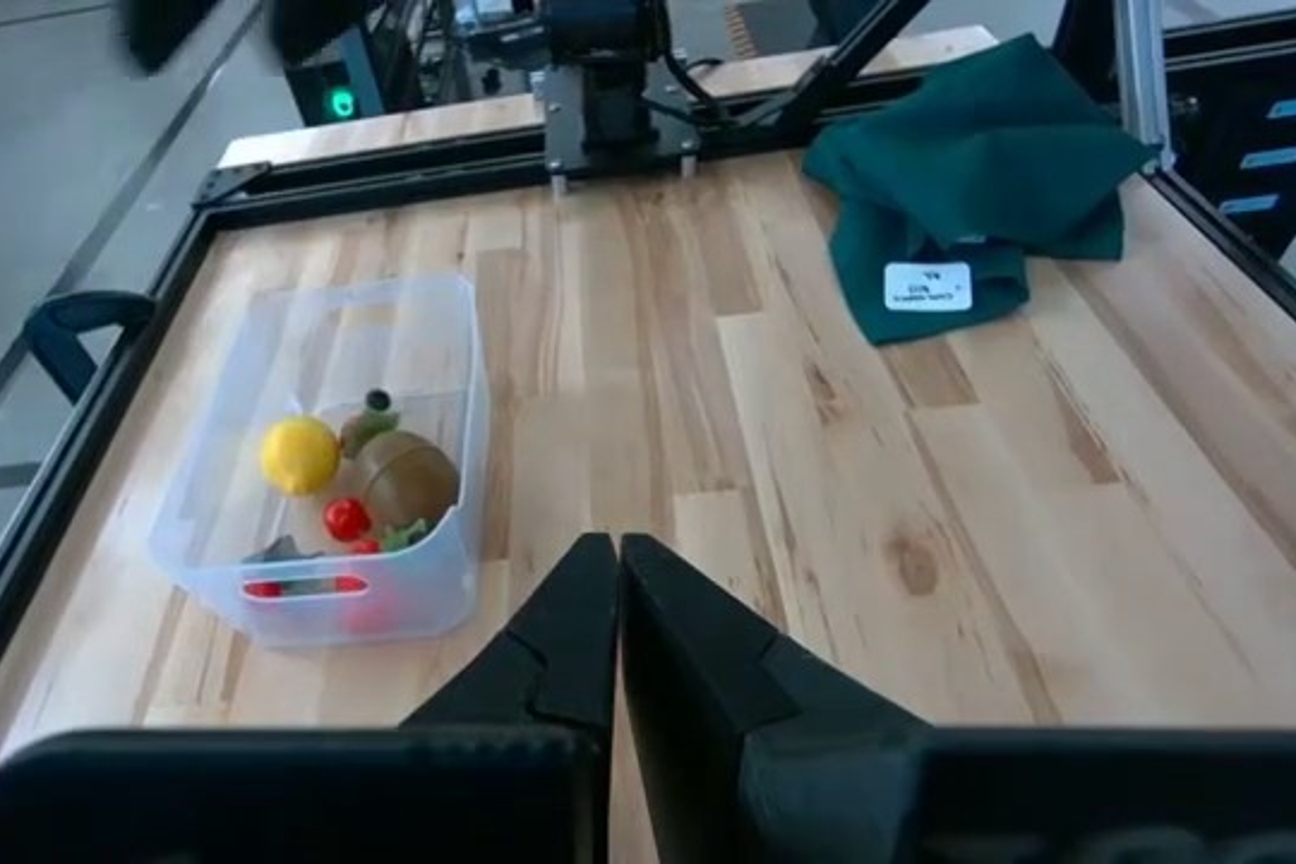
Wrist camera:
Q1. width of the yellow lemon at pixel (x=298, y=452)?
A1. 44 millimeters.

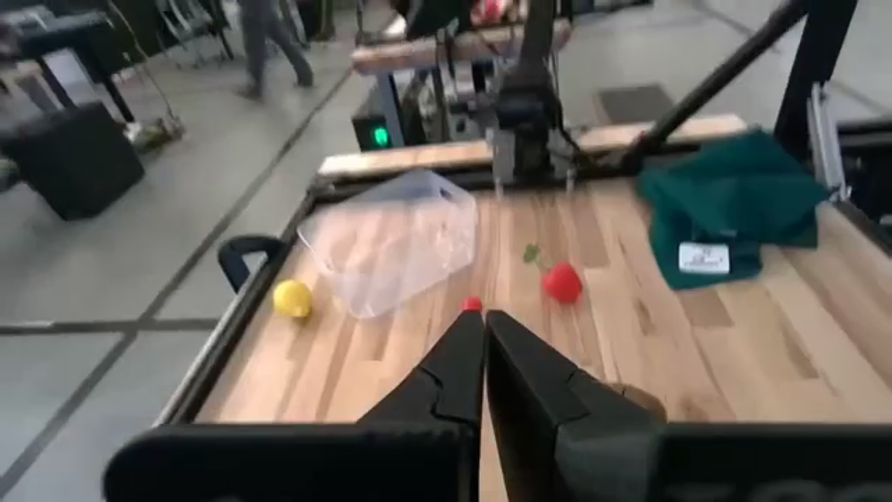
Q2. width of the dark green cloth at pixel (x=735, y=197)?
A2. 198 millimeters.

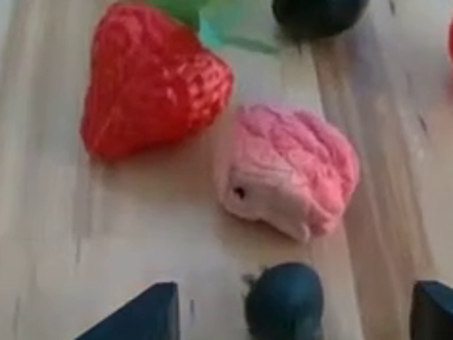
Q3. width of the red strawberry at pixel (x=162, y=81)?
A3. 28 millimeters.

